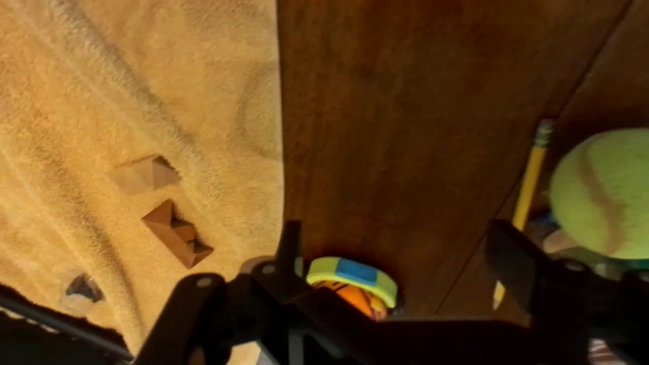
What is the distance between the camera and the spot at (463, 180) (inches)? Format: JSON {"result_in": 9.5}
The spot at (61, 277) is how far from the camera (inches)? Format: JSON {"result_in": 17.1}
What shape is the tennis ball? round
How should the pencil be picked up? Grip it gently across the middle of its shaft, with the fingers closing on either side.
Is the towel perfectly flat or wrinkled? wrinkled
